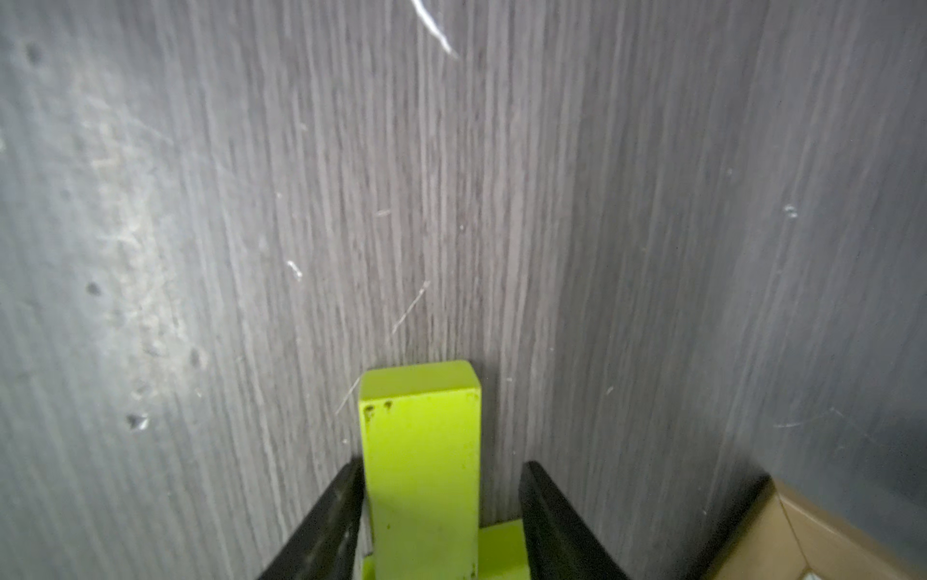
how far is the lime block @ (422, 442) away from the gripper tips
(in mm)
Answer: 28 mm
